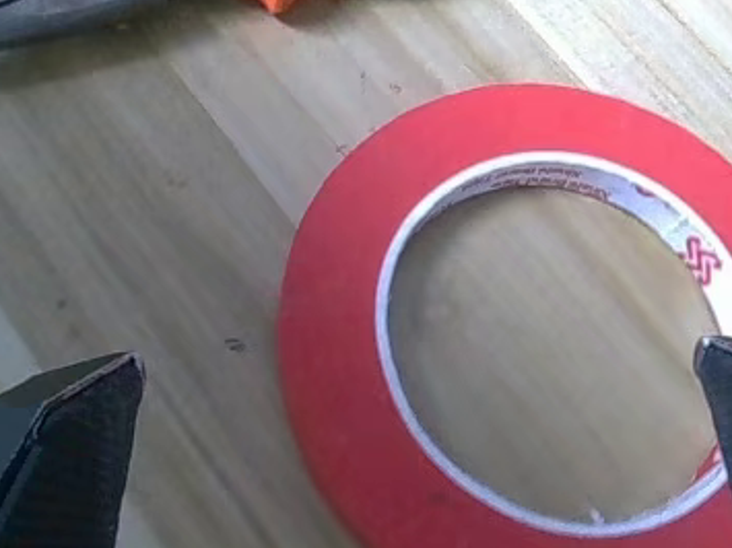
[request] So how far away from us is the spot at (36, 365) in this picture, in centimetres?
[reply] 14.6 cm
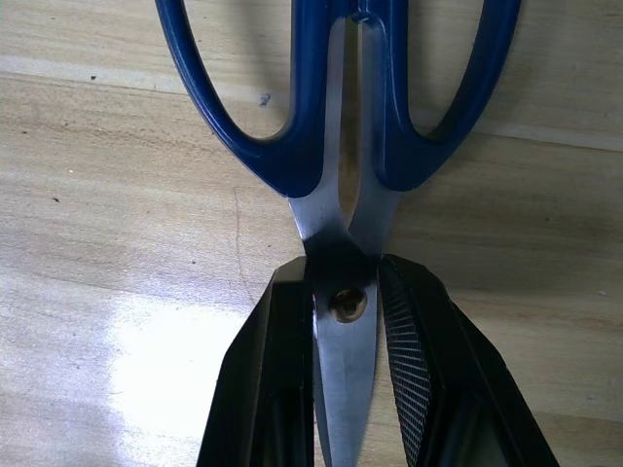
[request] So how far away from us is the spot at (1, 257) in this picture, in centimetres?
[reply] 11.8 cm
